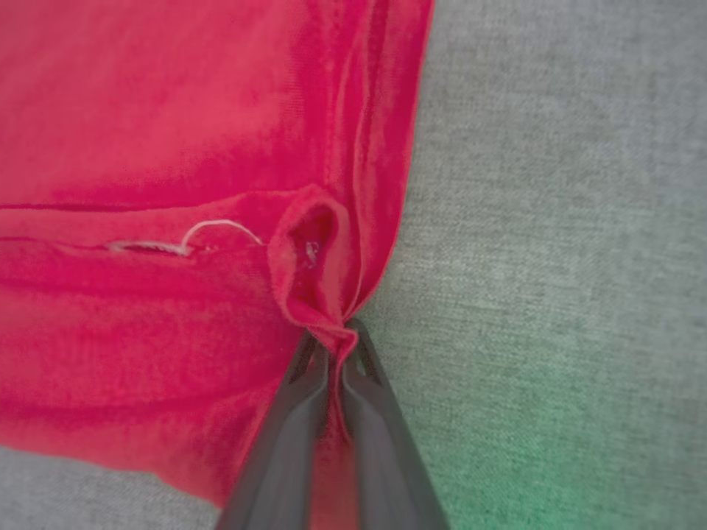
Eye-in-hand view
distance camera to the surface at x=160, y=241 (mm):
92
the surface at x=392, y=251 camera range (mm):
90
straight-line distance the surface at x=76, y=147 to the surface at x=691, y=323 (mm):
164
depth of the surface at x=627, y=420 (mm):
85
